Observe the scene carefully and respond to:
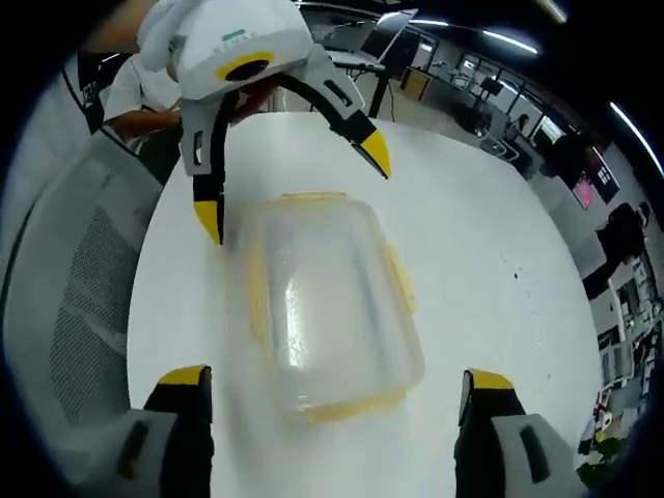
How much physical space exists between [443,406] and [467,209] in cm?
35.1

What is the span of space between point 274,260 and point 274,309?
2.21 inches

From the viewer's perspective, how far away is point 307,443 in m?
0.150

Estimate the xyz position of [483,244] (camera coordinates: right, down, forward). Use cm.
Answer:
(26.7, -3.5, 32.2)

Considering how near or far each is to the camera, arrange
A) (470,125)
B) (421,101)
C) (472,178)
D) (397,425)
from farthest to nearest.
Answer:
1. (421,101)
2. (470,125)
3. (472,178)
4. (397,425)

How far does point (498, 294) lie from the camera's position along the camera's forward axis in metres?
0.275

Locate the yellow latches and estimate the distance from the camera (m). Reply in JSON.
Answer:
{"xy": [399, 278], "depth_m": 0.254}

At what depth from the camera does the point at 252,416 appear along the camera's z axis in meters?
0.154

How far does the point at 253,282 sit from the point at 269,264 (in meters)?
0.028

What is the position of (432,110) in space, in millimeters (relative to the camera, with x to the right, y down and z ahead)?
(1714, -2688, 2839)

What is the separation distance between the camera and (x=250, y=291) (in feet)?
0.704

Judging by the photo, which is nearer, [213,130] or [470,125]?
[213,130]

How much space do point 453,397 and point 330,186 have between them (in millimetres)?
330

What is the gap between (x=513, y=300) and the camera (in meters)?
0.275

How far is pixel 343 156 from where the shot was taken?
0.362 metres

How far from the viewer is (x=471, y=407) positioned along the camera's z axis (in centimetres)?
6.4

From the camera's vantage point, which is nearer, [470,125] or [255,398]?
[255,398]

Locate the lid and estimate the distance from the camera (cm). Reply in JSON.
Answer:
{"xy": [322, 280], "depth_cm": 23.5}

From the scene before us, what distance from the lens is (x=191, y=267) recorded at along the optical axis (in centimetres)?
21.3
